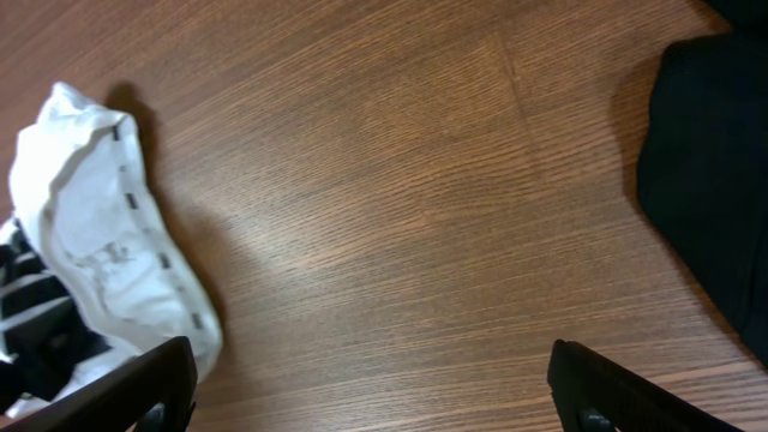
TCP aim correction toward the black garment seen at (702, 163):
Right by 16.5 cm / up by 1.3 cm
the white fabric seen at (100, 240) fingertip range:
28.1 cm
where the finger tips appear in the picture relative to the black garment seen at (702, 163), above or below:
Below
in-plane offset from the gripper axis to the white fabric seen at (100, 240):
Left by 20.8 cm / down by 6.4 cm
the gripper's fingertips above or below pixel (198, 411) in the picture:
Above
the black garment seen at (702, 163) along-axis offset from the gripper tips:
12.1 cm
